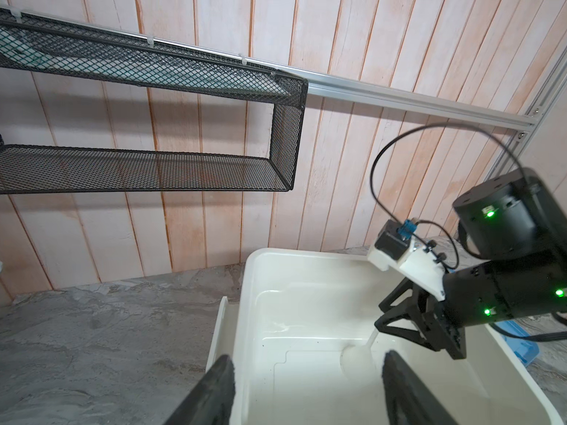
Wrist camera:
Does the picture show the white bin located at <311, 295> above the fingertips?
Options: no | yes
yes
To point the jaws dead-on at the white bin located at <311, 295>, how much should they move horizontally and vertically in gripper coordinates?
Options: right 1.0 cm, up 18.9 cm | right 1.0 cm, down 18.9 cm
right 1.0 cm, down 18.9 cm
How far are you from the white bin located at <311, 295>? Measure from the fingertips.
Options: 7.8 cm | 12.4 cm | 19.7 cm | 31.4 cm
31.4 cm
